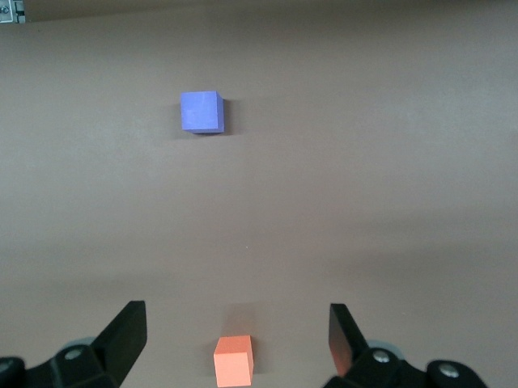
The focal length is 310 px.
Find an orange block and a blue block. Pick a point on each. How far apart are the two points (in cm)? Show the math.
Orange block: at (232, 353), depth ≈ 55.3 cm
Blue block: at (202, 107), depth ≈ 50.2 cm
Gap across the image ≈ 42.6 cm
Depth gap = 55.3 - 50.2 = 5.1 cm
Distance = √(gap across the image² + depth gap²) = √(42.6² + 5.1²) = 42.9 cm
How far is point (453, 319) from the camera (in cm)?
58.2
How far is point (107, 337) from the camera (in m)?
0.12
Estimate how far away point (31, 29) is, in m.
0.56
